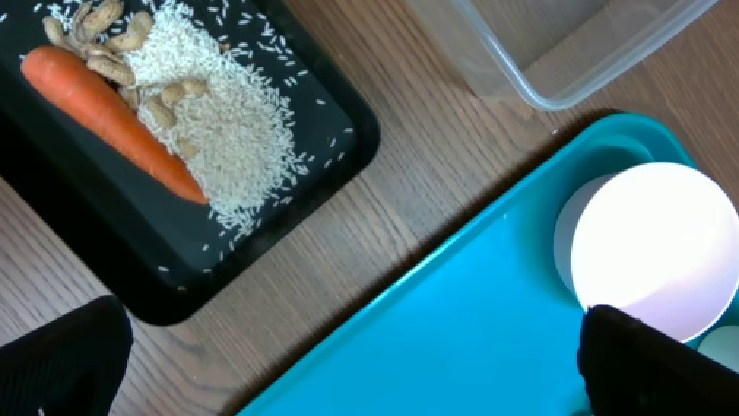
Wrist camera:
Someone sees this photo reflected in a mirror. Which half, right or left, should they look at to find the carrot? -> right
Which side of the carrot, right or left as the camera sees it, would you poke so that it slides farther from the cup? -> right
If the next step is backing off from the cup, which way, right or left in the camera image, should the gripper head? -> left
